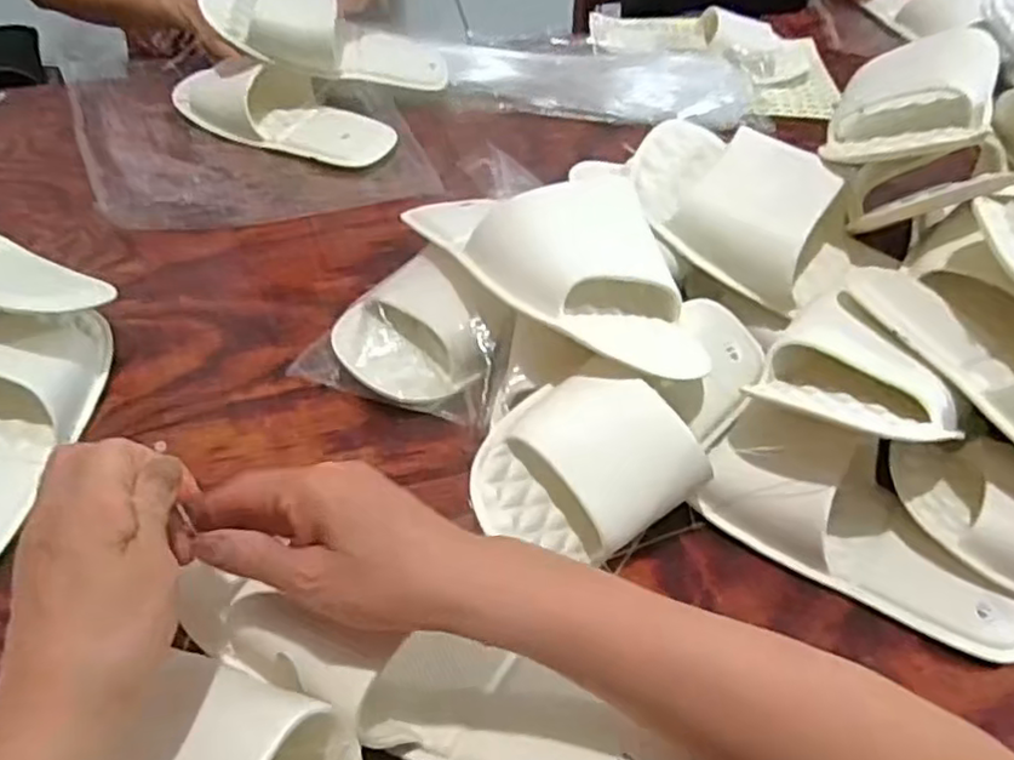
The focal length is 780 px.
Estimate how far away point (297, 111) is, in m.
0.712
